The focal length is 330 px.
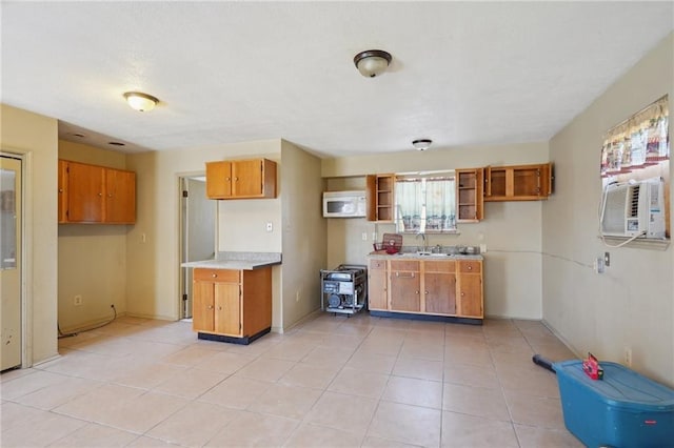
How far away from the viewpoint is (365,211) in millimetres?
5066

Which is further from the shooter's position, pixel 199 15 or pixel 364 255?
pixel 364 255

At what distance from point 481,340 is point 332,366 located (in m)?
1.86

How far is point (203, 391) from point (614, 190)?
11.5ft

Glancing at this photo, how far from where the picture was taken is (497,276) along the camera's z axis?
188 inches

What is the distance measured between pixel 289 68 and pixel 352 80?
1.59 feet

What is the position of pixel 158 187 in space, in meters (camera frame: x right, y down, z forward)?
(-2.61, -0.53, 4.85)

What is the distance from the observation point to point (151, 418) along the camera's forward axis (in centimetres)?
229

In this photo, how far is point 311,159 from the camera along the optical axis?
507cm

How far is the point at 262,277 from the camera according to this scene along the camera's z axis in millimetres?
4070

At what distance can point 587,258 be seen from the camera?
9.95 ft

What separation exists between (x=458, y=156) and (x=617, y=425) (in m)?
3.73

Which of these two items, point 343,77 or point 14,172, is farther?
point 14,172

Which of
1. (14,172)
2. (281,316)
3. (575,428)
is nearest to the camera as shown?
(575,428)

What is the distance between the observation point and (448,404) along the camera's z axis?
8.05 feet

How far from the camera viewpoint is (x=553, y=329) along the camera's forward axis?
404cm

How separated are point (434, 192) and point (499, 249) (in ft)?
4.05

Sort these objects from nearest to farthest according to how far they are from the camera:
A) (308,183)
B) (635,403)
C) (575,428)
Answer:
(635,403)
(575,428)
(308,183)

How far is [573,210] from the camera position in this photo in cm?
338

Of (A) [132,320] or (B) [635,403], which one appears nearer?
(B) [635,403]

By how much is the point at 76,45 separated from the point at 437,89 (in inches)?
98.3

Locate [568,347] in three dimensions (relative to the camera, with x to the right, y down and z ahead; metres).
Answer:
(2.46, 1.32, 3.53)

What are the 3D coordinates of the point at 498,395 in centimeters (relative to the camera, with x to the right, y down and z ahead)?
(125, 133, 256)
